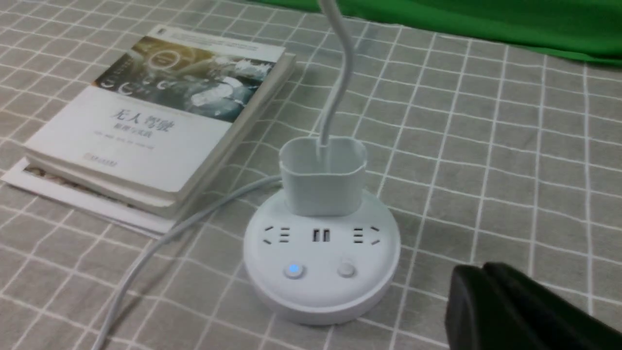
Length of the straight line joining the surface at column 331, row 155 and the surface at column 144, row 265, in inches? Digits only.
7.6
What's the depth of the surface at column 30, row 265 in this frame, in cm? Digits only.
39.6
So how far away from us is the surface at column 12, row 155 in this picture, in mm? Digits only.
477
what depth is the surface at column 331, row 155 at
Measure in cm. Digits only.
37.8
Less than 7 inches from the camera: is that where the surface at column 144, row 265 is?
No
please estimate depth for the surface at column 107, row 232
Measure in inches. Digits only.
16.5
